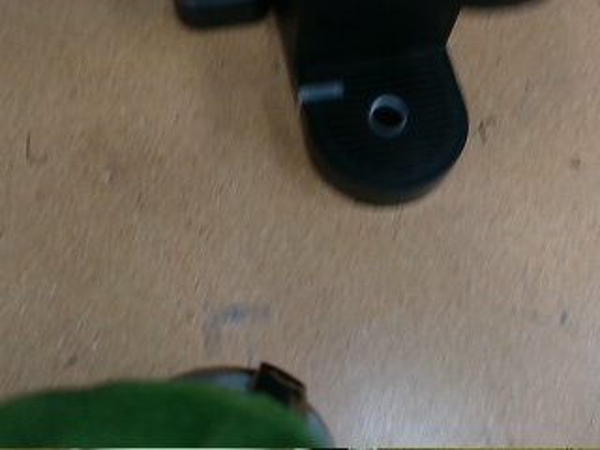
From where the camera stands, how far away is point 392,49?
1.403 feet

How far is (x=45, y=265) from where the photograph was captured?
38.8 cm

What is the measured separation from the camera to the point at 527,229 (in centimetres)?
42.2

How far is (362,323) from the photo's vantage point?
388 millimetres

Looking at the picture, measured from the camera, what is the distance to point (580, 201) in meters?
0.433

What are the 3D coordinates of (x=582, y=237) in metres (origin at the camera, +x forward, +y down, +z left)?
(0.423, 0.009, -0.199)

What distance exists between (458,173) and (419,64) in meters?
0.087

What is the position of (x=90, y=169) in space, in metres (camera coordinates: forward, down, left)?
(0.415, -0.039, 0.157)

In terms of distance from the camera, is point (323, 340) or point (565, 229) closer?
point (323, 340)

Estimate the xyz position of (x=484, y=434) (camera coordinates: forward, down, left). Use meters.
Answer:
(0.368, 0.133, -0.112)

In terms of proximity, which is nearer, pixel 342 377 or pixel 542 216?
pixel 342 377

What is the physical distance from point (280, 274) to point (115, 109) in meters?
0.178

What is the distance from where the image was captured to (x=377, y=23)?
0.398m

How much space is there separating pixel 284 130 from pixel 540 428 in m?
0.272

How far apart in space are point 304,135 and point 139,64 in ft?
0.464

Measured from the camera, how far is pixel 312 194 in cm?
42.0

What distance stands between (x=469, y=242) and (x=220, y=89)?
8.72 inches

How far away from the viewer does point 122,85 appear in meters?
0.441

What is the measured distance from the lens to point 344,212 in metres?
0.416

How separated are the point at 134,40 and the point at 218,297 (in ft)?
0.722

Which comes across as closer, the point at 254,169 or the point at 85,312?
the point at 85,312
